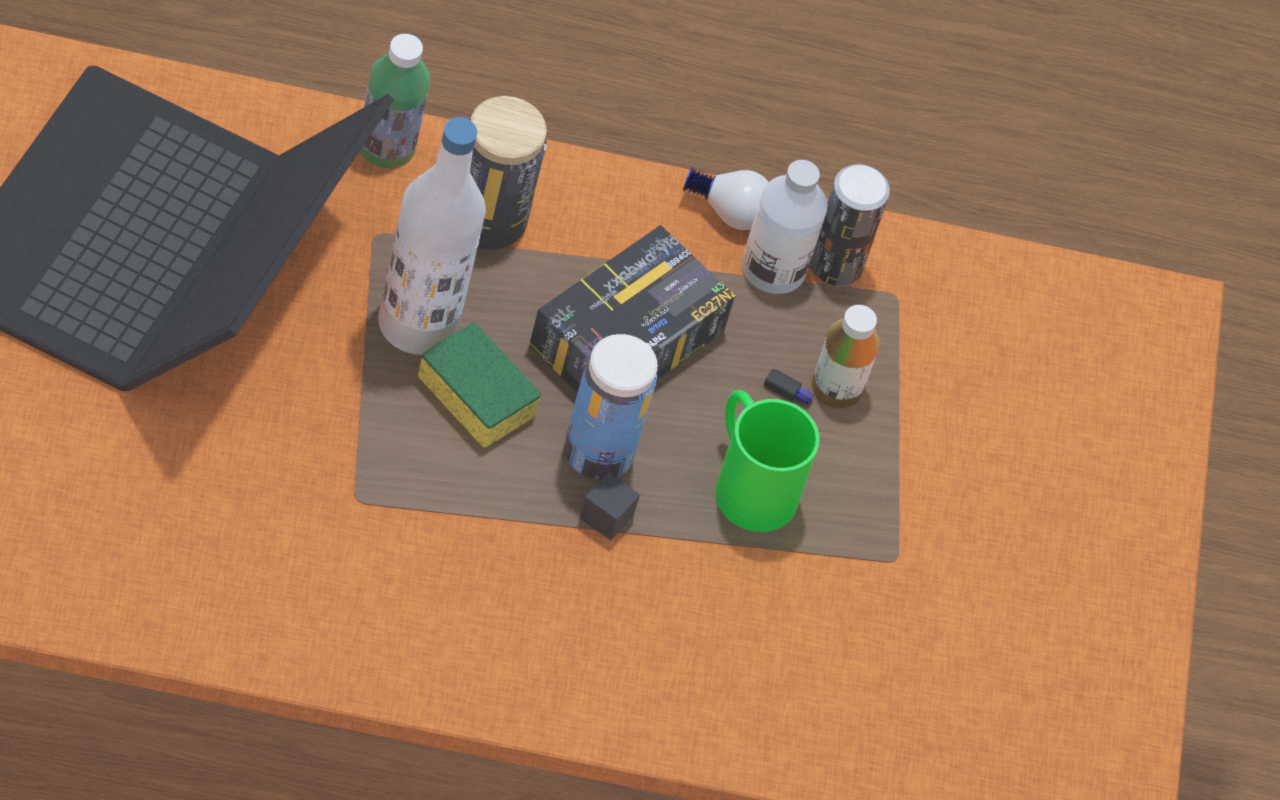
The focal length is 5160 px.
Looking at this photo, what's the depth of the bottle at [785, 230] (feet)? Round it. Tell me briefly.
About 16 ft from the camera.

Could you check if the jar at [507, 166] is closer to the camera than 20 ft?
Yes.

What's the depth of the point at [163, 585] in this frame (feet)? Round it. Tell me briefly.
Approximately 15 ft.

